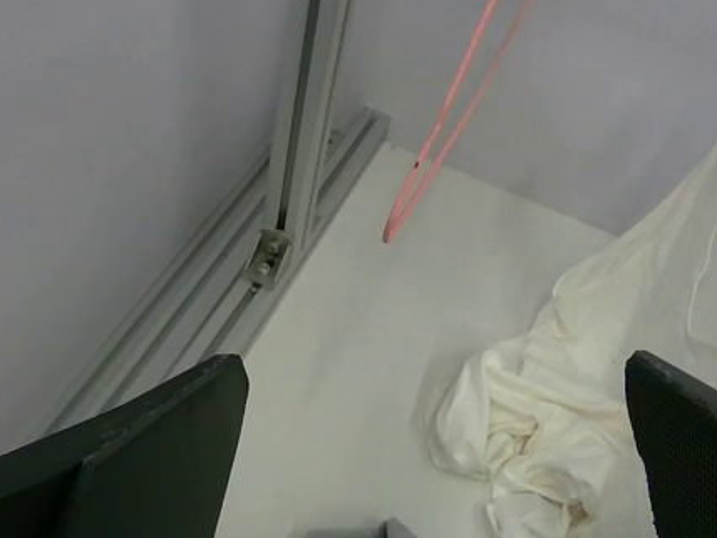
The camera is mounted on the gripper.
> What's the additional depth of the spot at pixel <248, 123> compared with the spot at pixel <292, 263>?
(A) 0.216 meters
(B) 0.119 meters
B
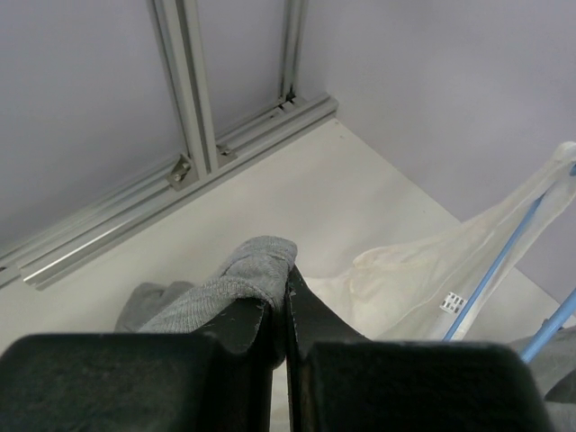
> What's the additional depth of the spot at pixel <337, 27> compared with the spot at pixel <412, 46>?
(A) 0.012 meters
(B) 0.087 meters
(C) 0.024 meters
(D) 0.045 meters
B
